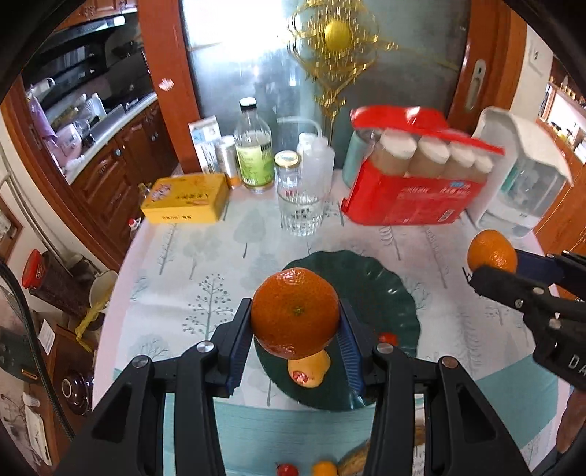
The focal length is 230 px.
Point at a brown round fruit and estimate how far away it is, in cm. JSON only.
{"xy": [296, 311], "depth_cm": 9.5}
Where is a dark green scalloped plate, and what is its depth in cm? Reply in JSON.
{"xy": [377, 294], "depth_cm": 33.2}
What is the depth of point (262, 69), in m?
0.358
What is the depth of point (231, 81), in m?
0.376
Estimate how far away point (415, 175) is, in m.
0.295
